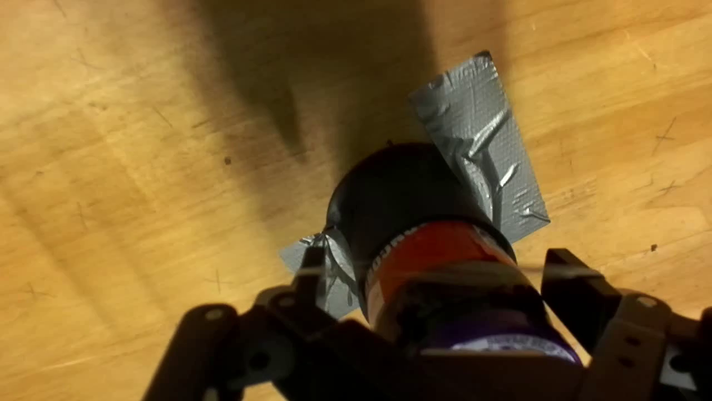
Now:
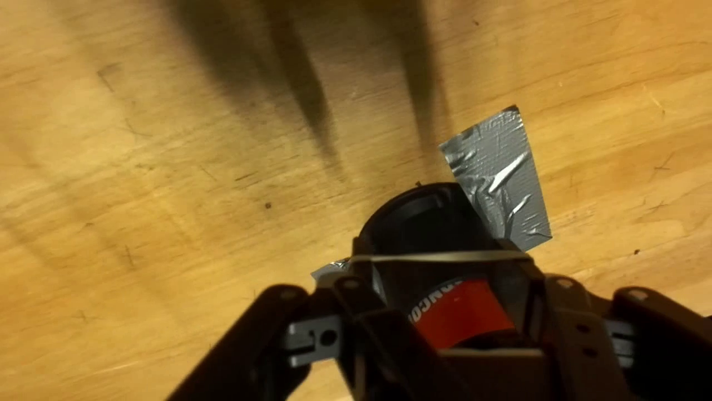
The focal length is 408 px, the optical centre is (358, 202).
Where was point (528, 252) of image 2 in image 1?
[524, 240]
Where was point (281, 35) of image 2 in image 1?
out of view
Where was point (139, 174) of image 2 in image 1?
[92, 114]
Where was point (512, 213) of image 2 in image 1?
[498, 185]
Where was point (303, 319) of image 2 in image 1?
on the gripper
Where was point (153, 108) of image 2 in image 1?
[106, 38]
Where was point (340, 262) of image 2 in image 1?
[310, 238]
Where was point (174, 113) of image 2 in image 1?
[127, 44]
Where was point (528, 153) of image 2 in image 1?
[508, 111]
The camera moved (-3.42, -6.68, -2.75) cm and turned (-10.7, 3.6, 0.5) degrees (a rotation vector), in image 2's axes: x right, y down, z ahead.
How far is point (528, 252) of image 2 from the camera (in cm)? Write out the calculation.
Same point in image 1: (524, 240)
Lens distortion: small
Corrected for the turn = (524, 240) rotated by (10.7, -3.6, -0.5) degrees = (495, 162)
Disparity in y = 162 - 252 = -90 px
Pixels from centre = 162 - 202 = -40 px
Depth = (focal length × move down - pixels from centre × move ahead) / disparity = (408 × (-6.68) - (-40) × (-2.75)) / (-90) = (-2725.44 - 110) / (-90) = -2835.44 / (-90) = 31.5 cm
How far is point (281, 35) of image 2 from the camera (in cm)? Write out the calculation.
Same point in image 1: out of view, so can't triangulate
Depth by eye ≈ 18.8 cm
